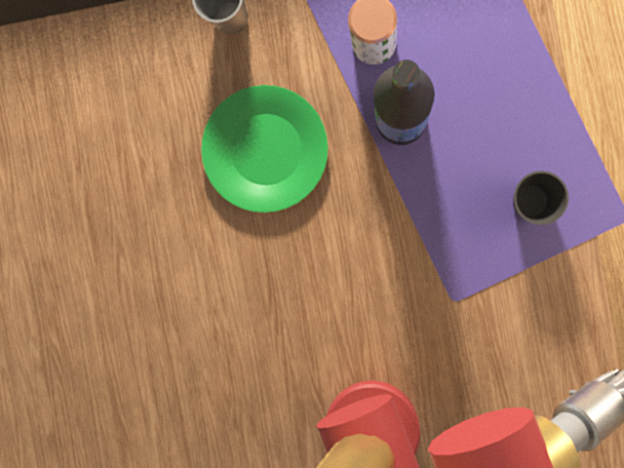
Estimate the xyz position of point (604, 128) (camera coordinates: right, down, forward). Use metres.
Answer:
(0.733, -0.266, 1.821)

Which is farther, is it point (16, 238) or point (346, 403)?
point (16, 238)

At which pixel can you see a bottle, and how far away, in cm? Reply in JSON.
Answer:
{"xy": [403, 102], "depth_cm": 86.9}

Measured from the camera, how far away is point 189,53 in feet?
3.724

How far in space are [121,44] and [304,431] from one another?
0.652 m

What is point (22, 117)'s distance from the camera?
1160mm

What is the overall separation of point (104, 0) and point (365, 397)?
4.362 ft

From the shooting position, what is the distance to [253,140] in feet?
3.670

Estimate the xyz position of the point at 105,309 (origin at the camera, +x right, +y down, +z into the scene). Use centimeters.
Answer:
(-31.5, 11.5, 114.2)

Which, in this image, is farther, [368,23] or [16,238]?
[16,238]

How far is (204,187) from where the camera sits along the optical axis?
3.706 feet

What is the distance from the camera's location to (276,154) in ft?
3.658

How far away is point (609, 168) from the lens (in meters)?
1.818

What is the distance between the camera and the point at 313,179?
1.095 m

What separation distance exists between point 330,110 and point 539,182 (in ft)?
1.073

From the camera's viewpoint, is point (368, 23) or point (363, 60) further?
point (363, 60)

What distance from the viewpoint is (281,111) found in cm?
111.2

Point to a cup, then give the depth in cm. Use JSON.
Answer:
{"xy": [540, 198], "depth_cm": 107.2}

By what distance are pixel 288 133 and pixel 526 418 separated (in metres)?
0.590

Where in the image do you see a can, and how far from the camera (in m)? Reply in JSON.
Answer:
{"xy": [372, 30], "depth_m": 0.983}
